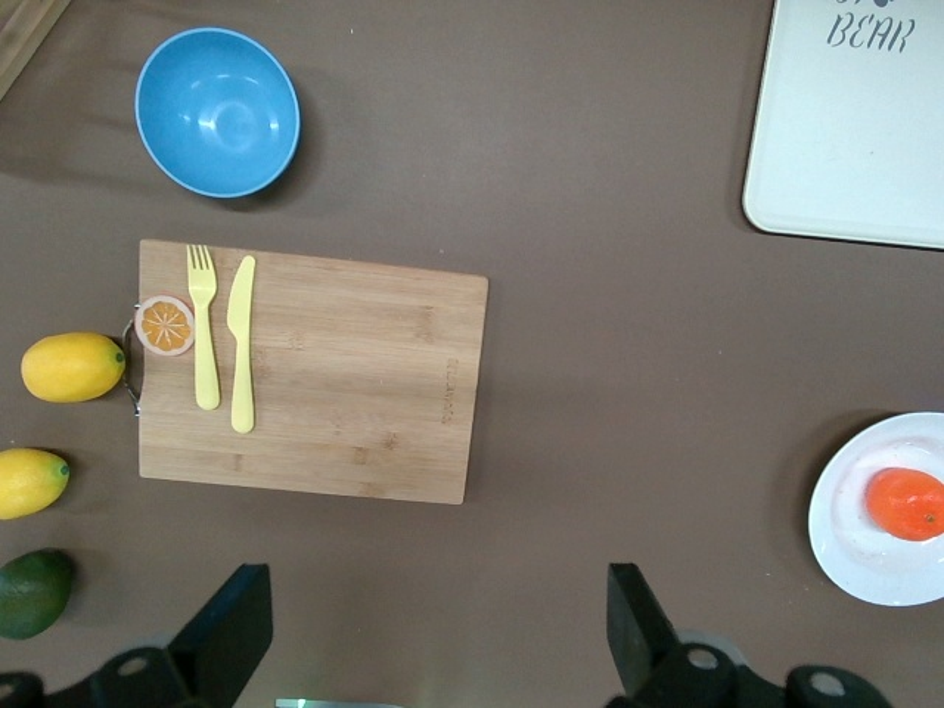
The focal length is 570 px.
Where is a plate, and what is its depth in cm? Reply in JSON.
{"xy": [882, 568], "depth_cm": 64.7}
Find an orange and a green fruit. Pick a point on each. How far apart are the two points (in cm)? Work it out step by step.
Orange: at (162, 317), depth: about 54.0 cm
Green fruit: at (34, 578), depth: about 55.1 cm
Gap across the image: about 28.5 cm
Depth gap = 55.1 - 54.0 = 1.1 cm
Total distance = sqrt(gap across the image^2 + depth gap^2) = sqrt(28.5^2 + 1.1^2) = 28.5 cm
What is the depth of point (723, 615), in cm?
65.8
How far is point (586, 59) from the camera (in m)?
0.534
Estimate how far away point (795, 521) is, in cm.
64.2
